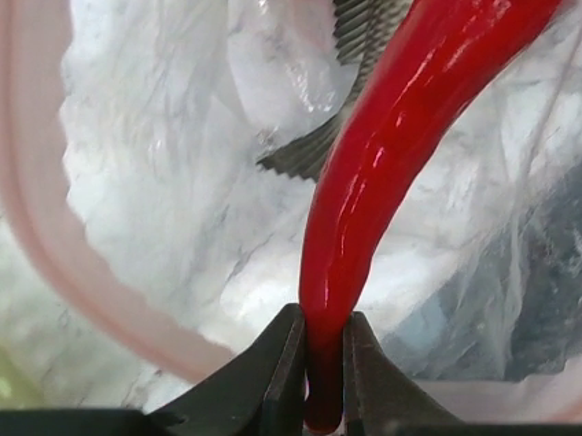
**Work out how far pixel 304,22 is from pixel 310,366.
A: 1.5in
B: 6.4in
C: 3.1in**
B

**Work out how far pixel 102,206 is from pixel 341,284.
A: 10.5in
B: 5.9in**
B

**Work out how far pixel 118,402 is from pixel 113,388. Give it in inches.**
0.3in.

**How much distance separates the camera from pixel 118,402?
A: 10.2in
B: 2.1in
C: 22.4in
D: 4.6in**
A

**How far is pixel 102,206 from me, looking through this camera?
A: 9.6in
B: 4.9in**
A

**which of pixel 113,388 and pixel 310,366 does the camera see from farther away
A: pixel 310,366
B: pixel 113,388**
B

